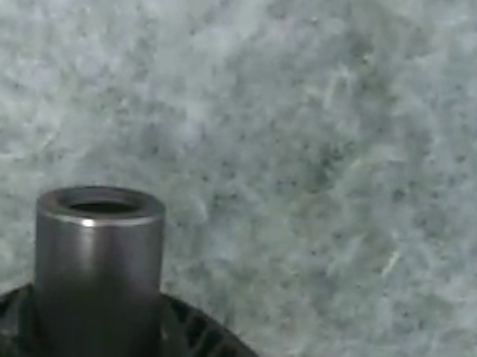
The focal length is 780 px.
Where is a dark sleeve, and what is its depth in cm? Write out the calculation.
Pixel: (96, 267)
Edges: (41, 316), (159, 319)
Span in the image = √((159 - 41)² + (319 - 316)²) = 118 px
Physical span ≈ 1.8 cm
Distance from the camera = focal length × physical span / span in the image = 780 × 1.8 / 118 = 11.9 cm
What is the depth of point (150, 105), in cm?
13.6
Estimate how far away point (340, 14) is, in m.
0.138
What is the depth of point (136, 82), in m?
0.135
